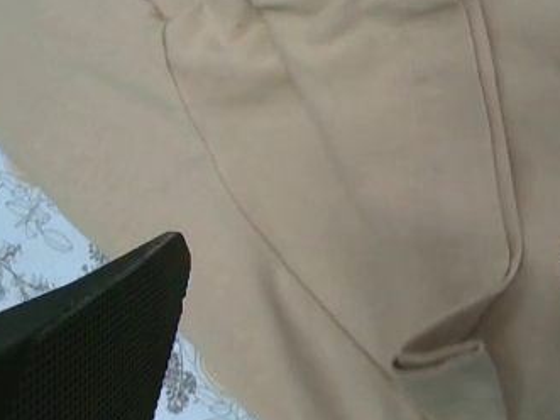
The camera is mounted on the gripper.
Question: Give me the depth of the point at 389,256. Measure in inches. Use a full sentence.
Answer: Measured from the camera, the point at 389,256 is 9.5 in away.

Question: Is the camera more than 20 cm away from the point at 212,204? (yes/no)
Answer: Yes.

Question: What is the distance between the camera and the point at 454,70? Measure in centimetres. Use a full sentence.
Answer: The point at 454,70 lies at roughly 21.9 cm from the camera.

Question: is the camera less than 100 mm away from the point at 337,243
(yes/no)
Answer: No.

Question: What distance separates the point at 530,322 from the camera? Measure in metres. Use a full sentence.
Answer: From the lens, the point at 530,322 is about 0.215 m away.

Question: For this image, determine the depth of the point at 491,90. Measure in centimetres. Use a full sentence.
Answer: From the viewpoint of this photo, the point at 491,90 is 21.3 cm away.

